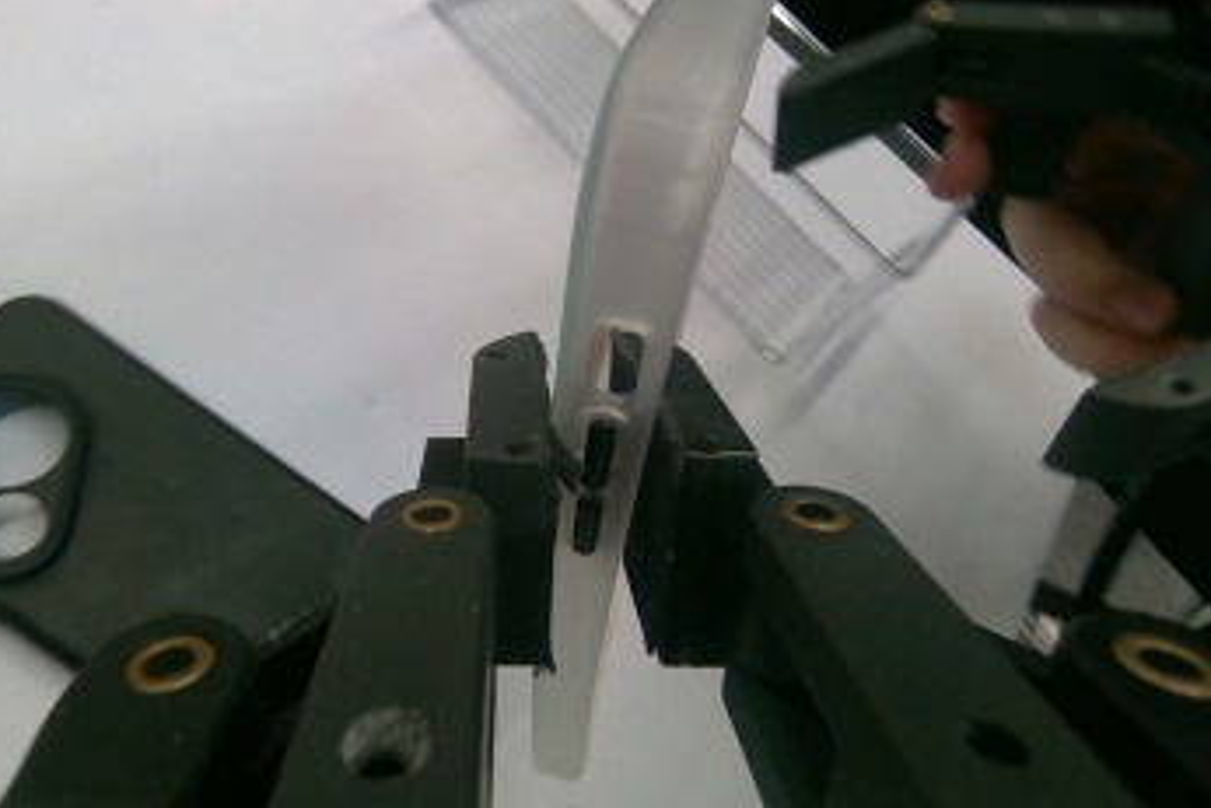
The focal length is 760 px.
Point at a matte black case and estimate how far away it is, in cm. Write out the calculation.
Position in the image: (194, 529)
Edges: (8, 623), (174, 389)
Size in the image = √((174 - 8)² + (623 - 389)²) = 287 px
True size ≈ 7.5 cm
Depth = focal length · true size / size in the image = 760 · 7.5 / 287 = 19.9 cm
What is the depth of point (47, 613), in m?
0.19
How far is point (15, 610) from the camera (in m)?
0.19
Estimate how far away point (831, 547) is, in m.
0.07
